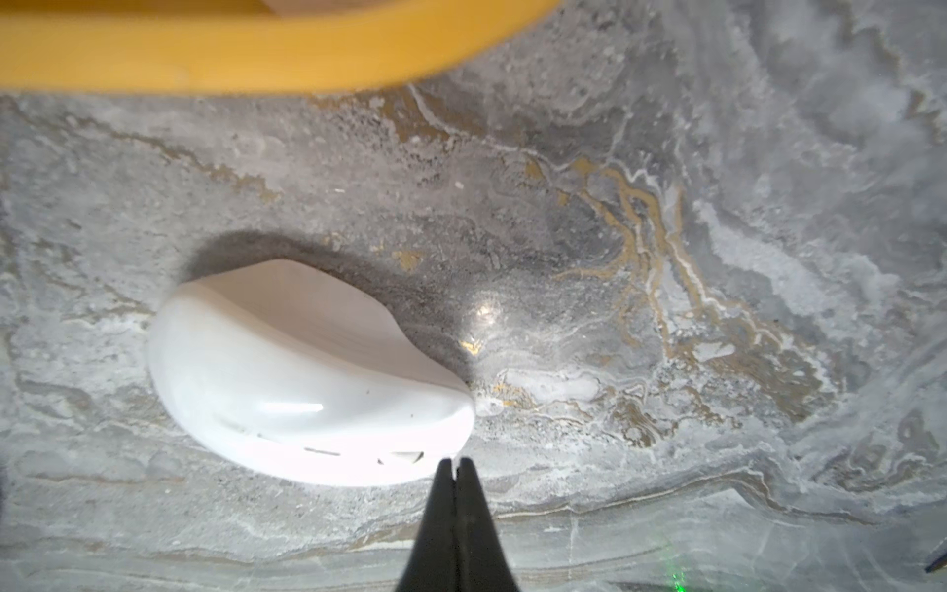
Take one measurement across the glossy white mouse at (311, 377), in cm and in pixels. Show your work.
Physical size ≈ 6.9 cm
Endpoints: (266, 473), (354, 287)
Size in pixels = √((354 - 266)² + (473 - 287)²) = 206 px
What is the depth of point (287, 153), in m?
0.096
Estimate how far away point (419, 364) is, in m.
0.119
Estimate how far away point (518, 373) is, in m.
0.132
